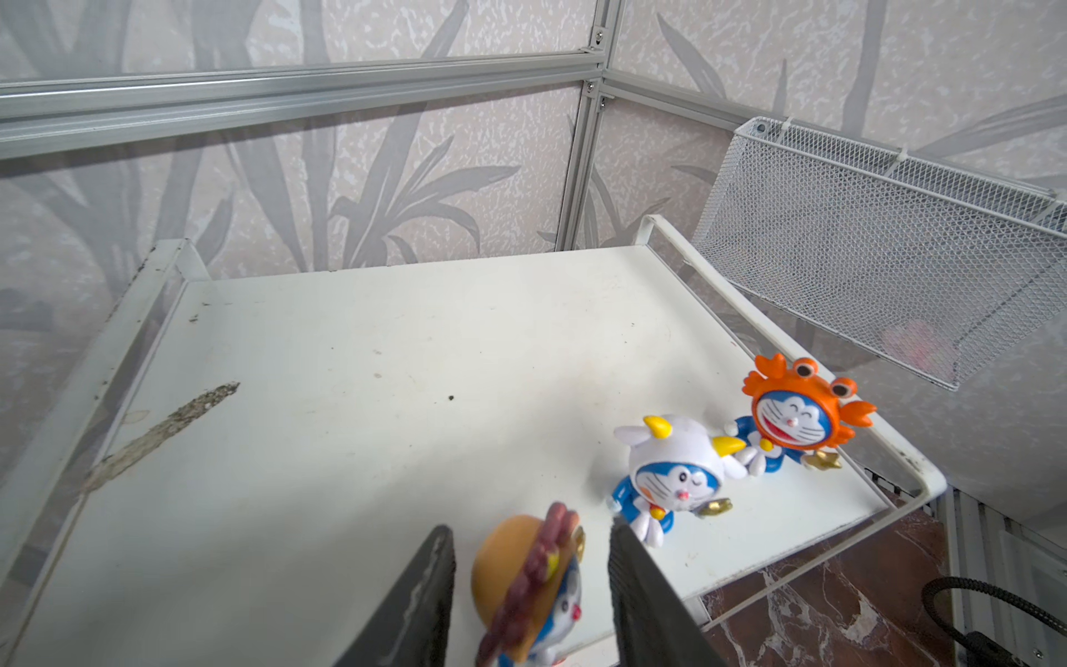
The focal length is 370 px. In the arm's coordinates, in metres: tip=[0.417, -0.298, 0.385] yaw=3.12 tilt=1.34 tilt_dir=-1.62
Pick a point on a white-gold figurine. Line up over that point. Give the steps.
White-gold figurine: at (676, 473)
Going straight down, the gripper lands at: (528, 548)
Error right in the image: about 0.046 m
Error up in the image: about 0.021 m
Image right, in the arm's axes = (cos(yaw), sin(yaw)) = (cos(3.12), sin(3.12)) = (-1.000, 0.022)
Image up, in the arm's axes = (-sin(yaw), cos(yaw)) = (-0.022, -1.000)
Move = error right * image right + error up * image up = 0.046 * (-1.000, 0.022) + 0.021 * (-0.022, -1.000) = (-0.046, -0.020) m
Goal = tip + move = (0.417, -0.298) + (-0.046, -0.020) = (0.371, -0.318) m
Distance to move = sqrt((-0.046)^2 + (-0.020)^2) = 0.050 m
Lined up before moving (within 0.02 m)? 0.050 >= 0.02, so no
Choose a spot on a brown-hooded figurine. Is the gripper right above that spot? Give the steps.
Brown-hooded figurine: at (529, 582)
Going straight down, the gripper lands at: (528, 548)
Error right in the image: about -0.001 m
Error up in the image: about -0.009 m
Image right, in the arm's axes = (cos(yaw), sin(yaw)) = (cos(3.12), sin(3.12)) = (-1.000, 0.022)
Image up, in the arm's axes = (-sin(yaw), cos(yaw)) = (-0.022, -1.000)
Move = error right * image right + error up * image up = -0.001 * (-1.000, 0.022) + (-0.009) * (-0.022, -1.000) = (0.001, 0.009) m
Goal = tip + move = (0.417, -0.298) + (0.001, 0.009) = (0.418, -0.289) m
Distance to move = sqrt(0.001^2 + 0.009^2) = 0.009 m
Lined up (within 0.02 m)? 0.009 < 0.02, so yes
